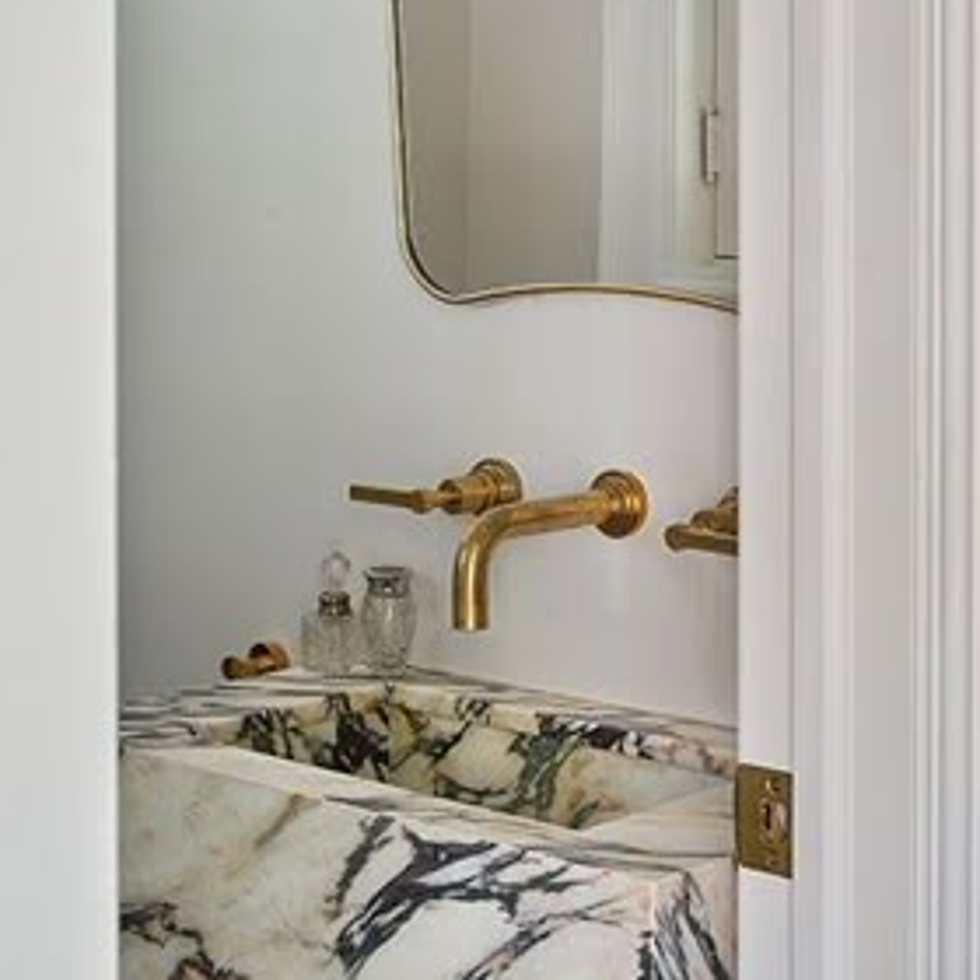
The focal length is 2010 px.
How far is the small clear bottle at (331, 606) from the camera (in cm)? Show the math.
Endpoints: (331, 551), (331, 676)
Physical span: about 11.8 cm
Apparent span = 676 - 551 = 125 px
Distance from the camera = focal length * physical span / apparent span = 2010 * 11.8 / 125 = 189.7 cm
